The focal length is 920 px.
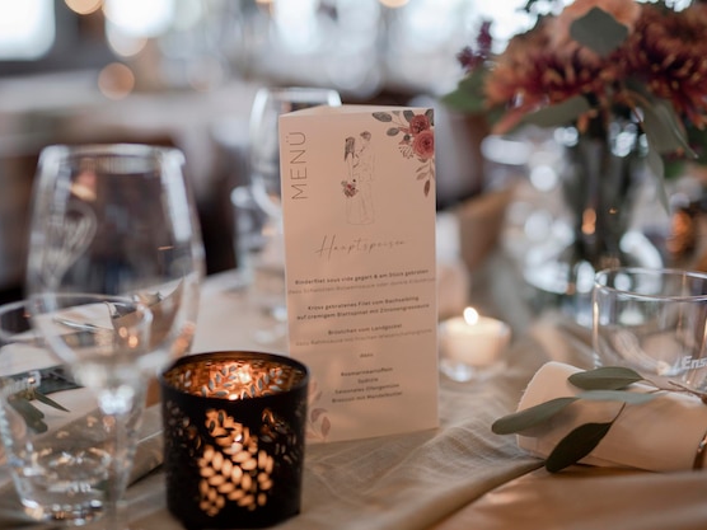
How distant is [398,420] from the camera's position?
0.84m

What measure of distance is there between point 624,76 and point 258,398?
62cm

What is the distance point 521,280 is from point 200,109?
380 centimetres

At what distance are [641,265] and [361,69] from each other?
240 inches

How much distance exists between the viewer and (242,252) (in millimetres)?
1299

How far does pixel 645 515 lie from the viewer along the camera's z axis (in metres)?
0.62

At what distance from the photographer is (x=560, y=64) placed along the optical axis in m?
1.05

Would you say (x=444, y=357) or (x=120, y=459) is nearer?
(x=120, y=459)

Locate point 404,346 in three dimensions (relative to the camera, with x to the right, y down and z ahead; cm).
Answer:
(5, 7, 83)

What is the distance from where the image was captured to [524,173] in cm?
190

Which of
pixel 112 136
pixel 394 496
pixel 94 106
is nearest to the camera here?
pixel 394 496

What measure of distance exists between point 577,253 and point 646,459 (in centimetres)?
54

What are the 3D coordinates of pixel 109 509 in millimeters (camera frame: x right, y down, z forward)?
(-171, 172, 641)

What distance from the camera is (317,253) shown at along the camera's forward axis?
2.61 feet

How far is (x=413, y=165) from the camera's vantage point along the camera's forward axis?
820 mm

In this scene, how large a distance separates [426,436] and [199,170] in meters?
2.81

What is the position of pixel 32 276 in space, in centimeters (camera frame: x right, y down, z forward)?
(-25, 1, 71)

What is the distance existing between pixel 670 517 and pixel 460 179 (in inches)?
112

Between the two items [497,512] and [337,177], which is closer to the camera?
[497,512]

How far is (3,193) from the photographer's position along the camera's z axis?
2562 millimetres

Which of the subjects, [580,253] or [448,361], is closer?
[448,361]

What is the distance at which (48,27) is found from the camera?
678cm

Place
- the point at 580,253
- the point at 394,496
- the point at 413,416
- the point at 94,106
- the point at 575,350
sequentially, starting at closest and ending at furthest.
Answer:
the point at 394,496 < the point at 413,416 < the point at 575,350 < the point at 580,253 < the point at 94,106
